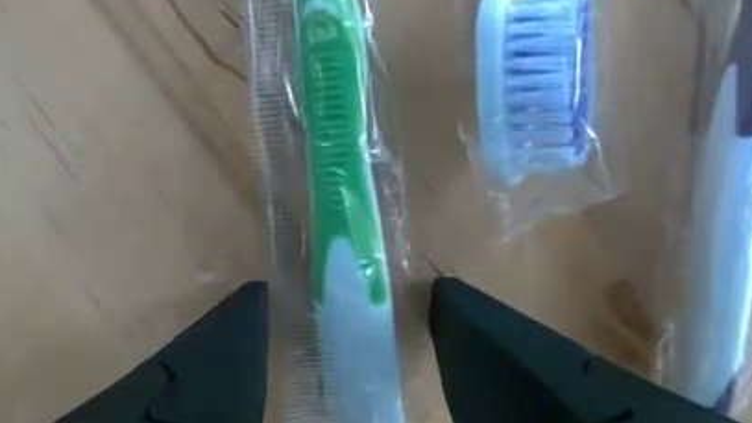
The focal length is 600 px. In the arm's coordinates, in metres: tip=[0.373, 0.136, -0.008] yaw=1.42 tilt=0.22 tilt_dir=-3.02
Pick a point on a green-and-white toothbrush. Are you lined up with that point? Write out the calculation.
Green-and-white toothbrush: pixel (333, 237)
Where the gripper would land: (361, 299)
Offset right in the picture ≈ -0.004 m
Offset up in the picture ≈ 0.016 m
Picture right, in the arm's axes = (cos(yaw), sin(yaw)) = (cos(1.42), sin(1.42)) = (0.150, 0.989)
Picture up, in the arm's axes = (-sin(yaw), cos(yaw)) = (-0.989, 0.150)
Move = offset right * picture right + offset up * picture up = -0.004 * (0.150, 0.989) + 0.016 * (-0.989, 0.150) = (-0.016, -0.002) m
Target = tip + move = (0.373, 0.136) + (-0.016, -0.002) = (0.357, 0.134) m
Length of the move = sqrt((-0.016)^2 + (-0.002)^2) = 0.016 m
Lined up (within 0.02 m)? 0.016 < 0.02, so yes
